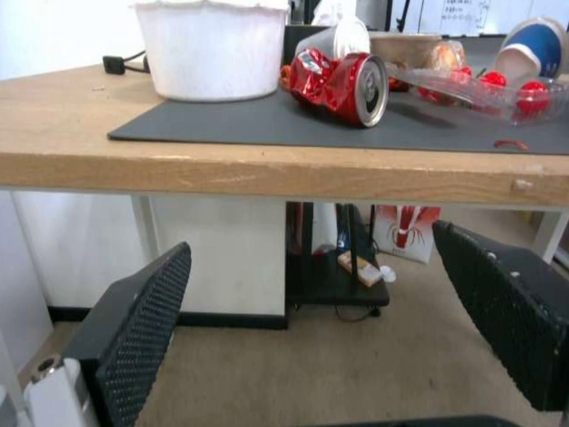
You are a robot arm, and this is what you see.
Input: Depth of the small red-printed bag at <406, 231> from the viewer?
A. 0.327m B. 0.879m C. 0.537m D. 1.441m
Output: D
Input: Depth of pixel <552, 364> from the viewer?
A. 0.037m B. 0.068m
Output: B
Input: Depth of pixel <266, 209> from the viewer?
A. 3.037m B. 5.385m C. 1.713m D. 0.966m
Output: D
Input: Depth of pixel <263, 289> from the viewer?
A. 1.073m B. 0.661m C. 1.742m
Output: A
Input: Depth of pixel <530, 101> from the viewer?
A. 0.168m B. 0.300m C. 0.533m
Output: B
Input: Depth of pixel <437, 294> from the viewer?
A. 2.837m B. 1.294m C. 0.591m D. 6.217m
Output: B
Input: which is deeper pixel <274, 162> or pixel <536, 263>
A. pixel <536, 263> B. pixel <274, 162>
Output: B
